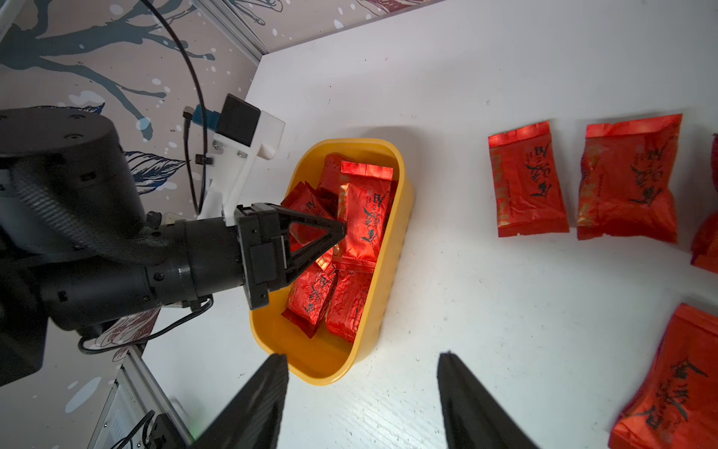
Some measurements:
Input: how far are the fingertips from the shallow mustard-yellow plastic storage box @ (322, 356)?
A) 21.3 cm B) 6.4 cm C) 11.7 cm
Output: A
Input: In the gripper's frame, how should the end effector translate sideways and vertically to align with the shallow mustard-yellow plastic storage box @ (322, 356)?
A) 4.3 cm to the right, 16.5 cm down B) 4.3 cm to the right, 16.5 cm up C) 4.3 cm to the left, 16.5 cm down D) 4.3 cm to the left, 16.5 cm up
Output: C
